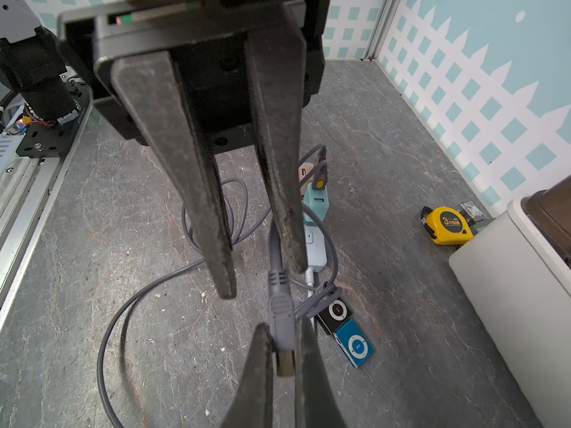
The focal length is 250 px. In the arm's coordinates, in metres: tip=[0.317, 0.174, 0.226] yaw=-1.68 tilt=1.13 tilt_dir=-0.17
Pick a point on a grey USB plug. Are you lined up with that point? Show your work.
Grey USB plug: pixel (281, 317)
Going straight down, the gripper lands at: (278, 343)
Offset right in the image ~ -0.001 m
Offset up in the image ~ 0.005 m
Image right, in the arm's axes = (cos(yaw), sin(yaw)) = (cos(-1.68), sin(-1.68)) = (-0.109, -0.994)
Image up, in the arm's axes = (-sin(yaw), cos(yaw)) = (0.994, -0.109)
Move = offset right * image right + offset up * image up = -0.001 * (-0.109, -0.994) + 0.005 * (0.994, -0.109) = (0.005, 0.000) m
Goal = tip + move = (0.317, 0.174) + (0.005, 0.000) = (0.322, 0.174) m
Distance to move = sqrt(0.005**2 + 0.000**2) = 0.005 m
Lined up (within 0.02 m)? 0.005 < 0.02, so yes
